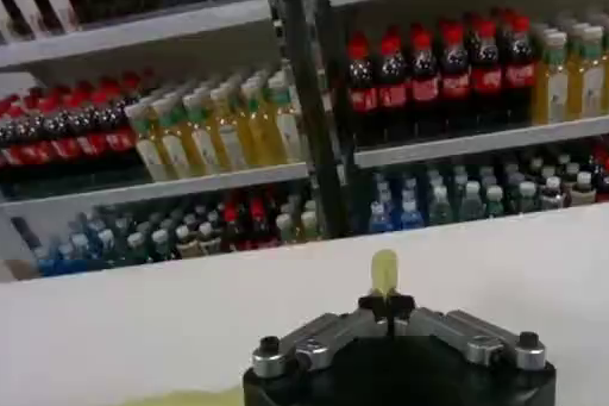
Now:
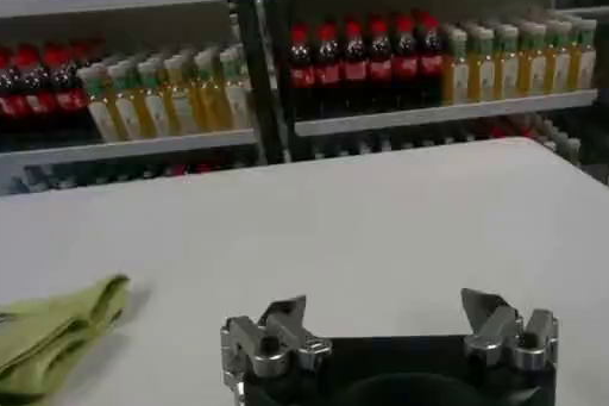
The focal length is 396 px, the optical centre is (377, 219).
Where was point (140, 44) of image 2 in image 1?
[191, 71]
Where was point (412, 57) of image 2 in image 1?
[495, 69]
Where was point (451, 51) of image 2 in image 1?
[545, 58]
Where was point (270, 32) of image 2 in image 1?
[323, 51]
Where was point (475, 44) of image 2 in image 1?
[576, 47]
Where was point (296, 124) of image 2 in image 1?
[356, 154]
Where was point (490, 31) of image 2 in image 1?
[598, 29]
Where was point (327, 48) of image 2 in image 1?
[391, 64]
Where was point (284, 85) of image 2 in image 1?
[342, 109]
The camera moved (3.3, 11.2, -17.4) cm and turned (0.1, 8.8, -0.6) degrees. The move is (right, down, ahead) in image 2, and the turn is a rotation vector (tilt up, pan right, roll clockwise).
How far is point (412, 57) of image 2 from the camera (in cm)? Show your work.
Same point in image 1: (495, 69)
Lens distortion: small
With the camera's turn undone = (495, 69) rotated by (-0.1, -8.8, 0.6) degrees = (433, 76)
Parallax in x = 433 - 412 = 21 px
Pixels from centre = 433 - 377 = 56 px
Depth = (focal length · move right - pixels from centre · move ahead) / parallax = (396 · 3.3 - 56 · (-17.4)) / 21 = (1306.8 - (-974.4)) / 21 = 2281.2 / 21 = 108.6 cm
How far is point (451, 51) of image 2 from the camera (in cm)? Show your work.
Same point in image 1: (545, 58)
Lens distortion: small
With the camera's turn undone = (545, 58) rotated by (-0.1, -8.8, 0.6) degrees = (479, 68)
Parallax in x = 479 - 451 = 28 px
Pixels from centre = 479 - 377 = 102 px
Depth = (focal length · move right - pixels from centre · move ahead) / parallax = (396 · 3.3 - 102 · (-17.4)) / 28 = (1306.8 - (-1774.8)) / 28 = 3081.6 / 28 = 110.1 cm
